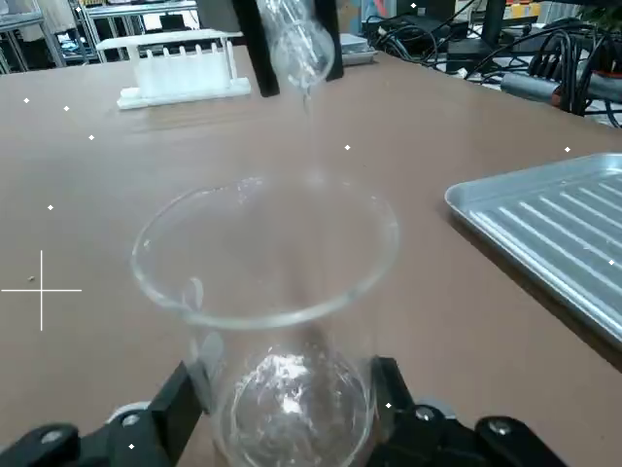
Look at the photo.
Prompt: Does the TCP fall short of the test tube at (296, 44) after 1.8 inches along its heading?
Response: no

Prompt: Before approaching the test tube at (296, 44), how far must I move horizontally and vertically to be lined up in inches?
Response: Move 0.1 inches right and 5.3 inches up.

